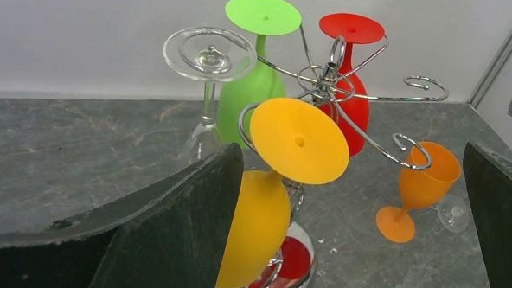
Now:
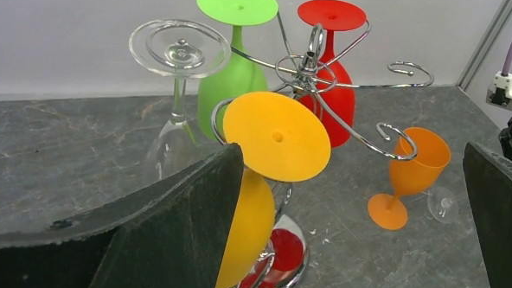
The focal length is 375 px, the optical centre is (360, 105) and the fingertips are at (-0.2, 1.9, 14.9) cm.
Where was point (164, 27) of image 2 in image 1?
[196, 33]
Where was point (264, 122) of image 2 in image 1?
[287, 126]
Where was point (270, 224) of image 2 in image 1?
[284, 227]
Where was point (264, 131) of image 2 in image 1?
[287, 135]
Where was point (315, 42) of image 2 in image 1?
[336, 54]
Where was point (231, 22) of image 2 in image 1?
[256, 31]
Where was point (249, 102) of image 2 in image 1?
[274, 107]
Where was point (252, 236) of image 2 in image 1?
[267, 238]
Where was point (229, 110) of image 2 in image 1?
[255, 114]
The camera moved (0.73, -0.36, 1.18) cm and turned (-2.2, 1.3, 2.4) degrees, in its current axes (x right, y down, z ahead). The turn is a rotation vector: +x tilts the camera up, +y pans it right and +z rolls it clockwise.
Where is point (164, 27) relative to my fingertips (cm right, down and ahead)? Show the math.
Match in image 1: (196, 33)
Lens distortion: small
With the camera's turn undone = (196, 33) rotated by (2.2, -1.3, -2.4) degrees = (181, 24)
Disparity in x = 181 - 164 = 17 px
Pixels from centre = 181 - 360 = -179 px
Depth = (focal length · move right - pixels from centre · move ahead) / disparity = (375 · 0.73 - (-179) · 1.18) / 17 = (273.75 - (-211.22)) / 17 = 484.97 / 17 = 28.5 cm
Right of the camera = (x - centre x) · depth / focal length = (164 - 360) · 28.5 / 375 = -14.9 cm
Down from the camera = (y - centre y) · depth / focal length = (27 - 105) · 28.5 / 375 = -5.9 cm
Offset = (right, down, depth) - fingertips = (-14.9, -5.9, 28.5) - (-0.2, 1.9, 14.9) = (-14.7, -7.8, 13.6) cm
Would the fingertips close on that exact spot? no
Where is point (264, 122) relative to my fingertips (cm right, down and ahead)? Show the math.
Match in image 1: (287, 126)
Lens distortion: small
With the camera's turn undone = (287, 126) rotated by (2.2, -1.3, -2.4) degrees = (279, 115)
Disparity in x = 279 - 264 = 15 px
Pixels from centre = 279 - 360 = -81 px
Depth = (focal length · move right - pixels from centre · move ahead) / disparity = (375 · 0.73 - (-81) · 1.18) / 15 = (273.75 - (-95.58)) / 15 = 369.33 / 15 = 24.6 cm
Right of the camera = (x - centre x) · depth / focal length = (264 - 360) · 24.6 / 375 = -6.3 cm
Down from the camera = (y - centre y) · depth / focal length = (122 - 105) · 24.6 / 375 = 1.1 cm
Offset = (right, down, depth) - fingertips = (-6.3, 1.1, 24.6) - (-0.2, 1.9, 14.9) = (-6.1, -0.8, 9.7) cm
Would the fingertips close on that exact spot? no
